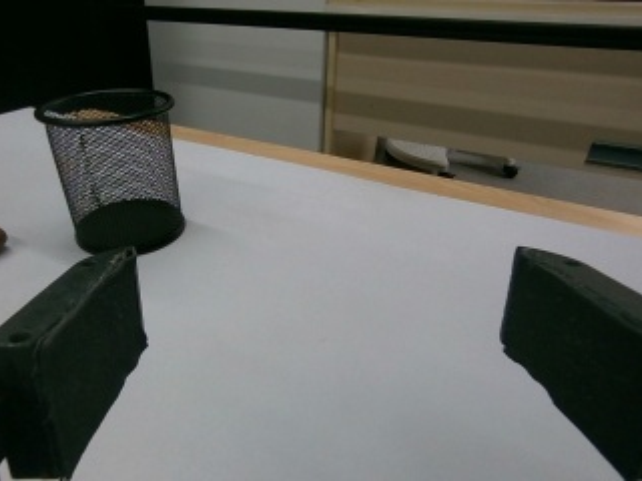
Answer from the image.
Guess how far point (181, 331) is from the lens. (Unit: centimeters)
24

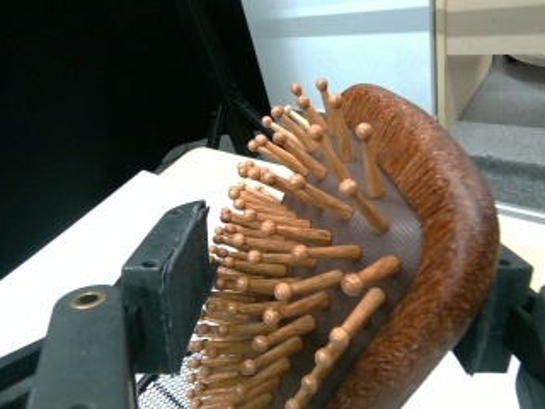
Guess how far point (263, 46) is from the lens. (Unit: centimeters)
158

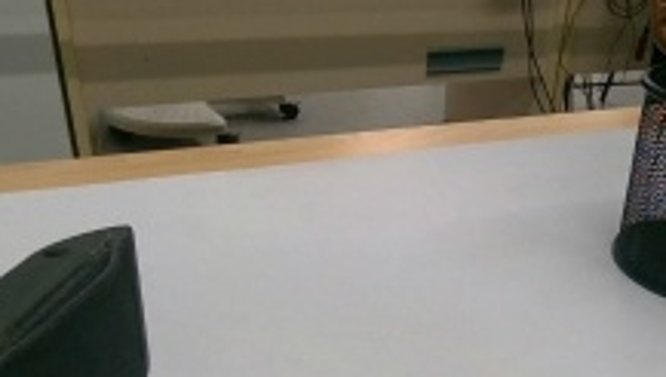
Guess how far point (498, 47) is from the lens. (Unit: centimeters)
164

